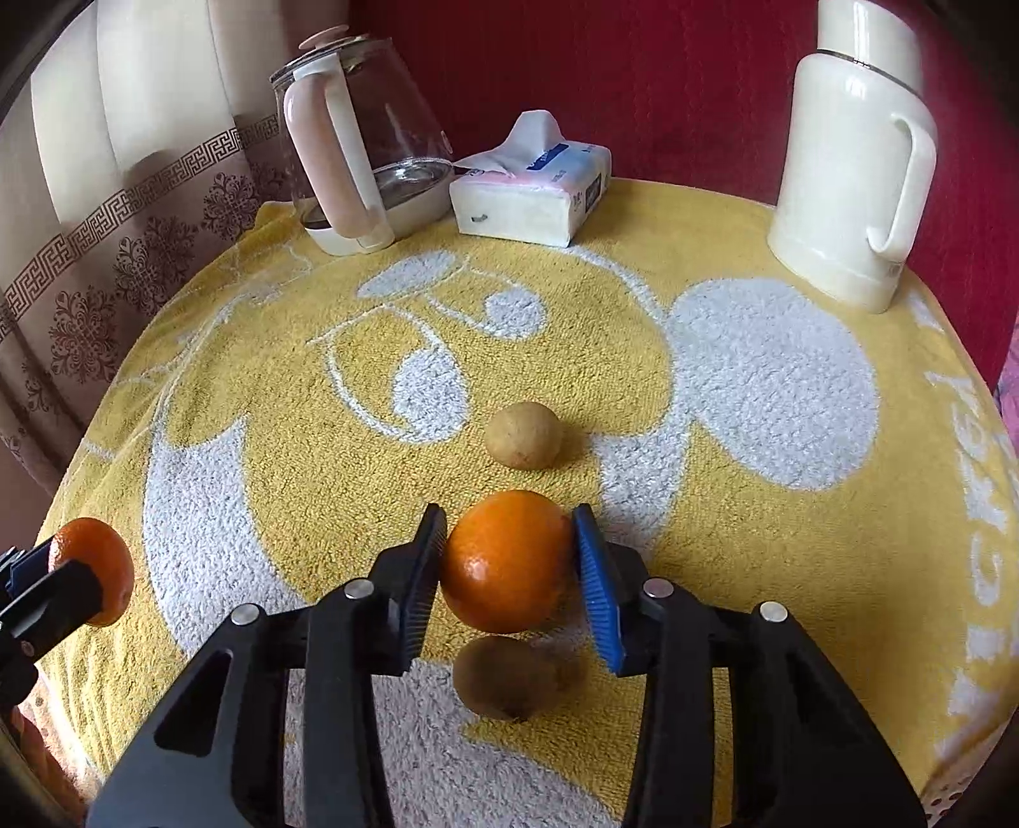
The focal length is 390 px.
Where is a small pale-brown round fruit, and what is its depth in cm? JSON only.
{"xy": [523, 435], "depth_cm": 13.7}
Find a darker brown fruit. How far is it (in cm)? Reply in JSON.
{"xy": [509, 678], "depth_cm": 8.5}
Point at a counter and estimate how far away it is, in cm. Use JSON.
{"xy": [267, 446], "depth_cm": 17.4}
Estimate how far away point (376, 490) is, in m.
0.151
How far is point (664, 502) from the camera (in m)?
0.133
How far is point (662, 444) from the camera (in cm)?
14.8
